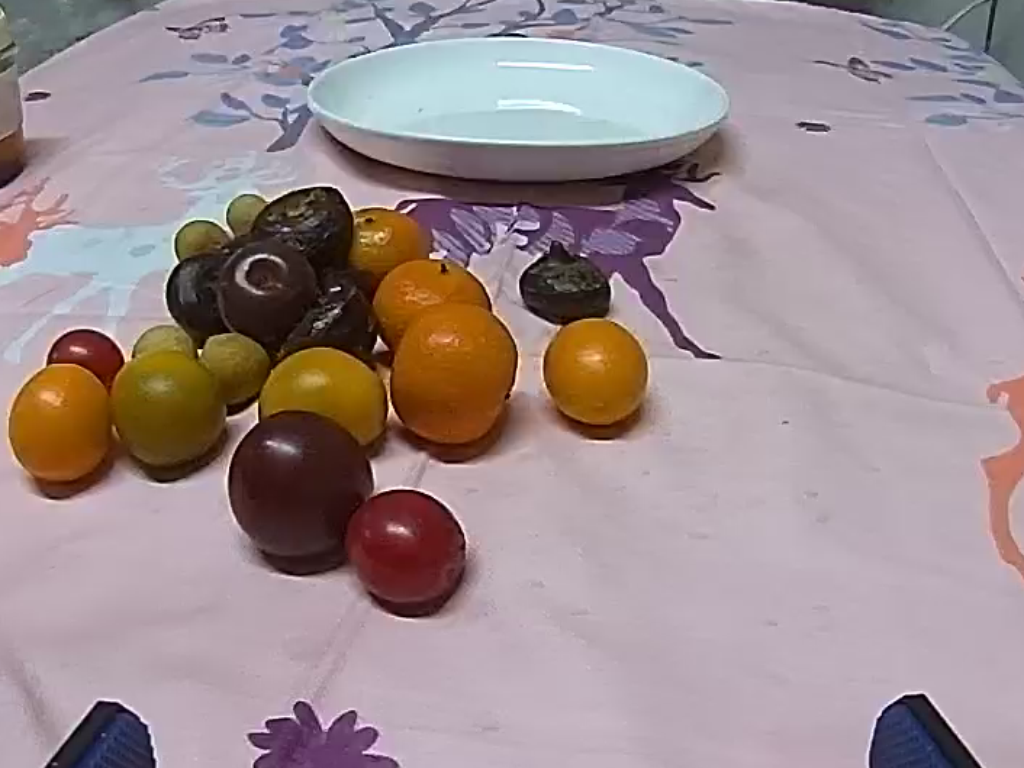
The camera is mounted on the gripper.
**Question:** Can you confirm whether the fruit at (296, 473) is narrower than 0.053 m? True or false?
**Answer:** true

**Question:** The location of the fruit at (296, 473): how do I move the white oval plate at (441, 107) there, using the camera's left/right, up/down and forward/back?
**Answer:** left 0.010 m, then down 0.234 m, then back 0.321 m

